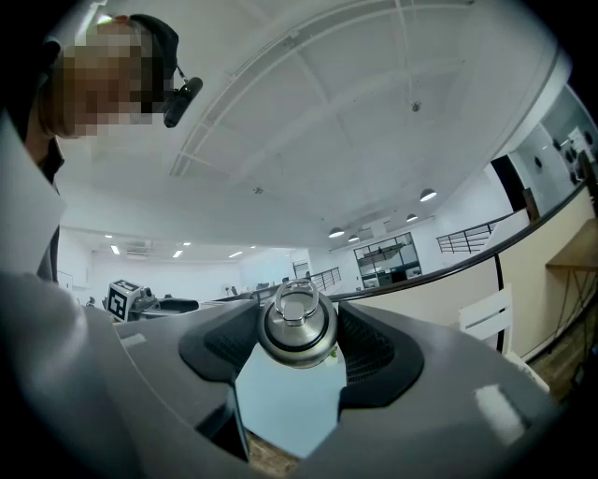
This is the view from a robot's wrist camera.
Distance, the surface at (x=339, y=178) to the surface at (x=301, y=326)?
A) 51 feet B) 26 feet C) 7 feet D) 13 feet
Answer: D
Distance from camera: which is greater, the surface at (x=207, y=189) or the surface at (x=339, y=178)?
A) the surface at (x=339, y=178) B) the surface at (x=207, y=189)
Answer: A
Guess how far the surface at (x=417, y=144) is from the lens.
A) 5 feet B) 9 feet
Answer: B
Which one is deeper in the image, the surface at (x=301, y=326) or the surface at (x=275, y=212)?
A) the surface at (x=275, y=212) B) the surface at (x=301, y=326)
Answer: A
What distance separates the surface at (x=338, y=147) from the camera?
A) 4 feet B) 44 feet C) 20 feet D) 9 feet
Answer: D
Estimate the distance from the camera to the surface at (x=351, y=142).
A) 9 feet B) 35 feet C) 18 feet
Answer: A
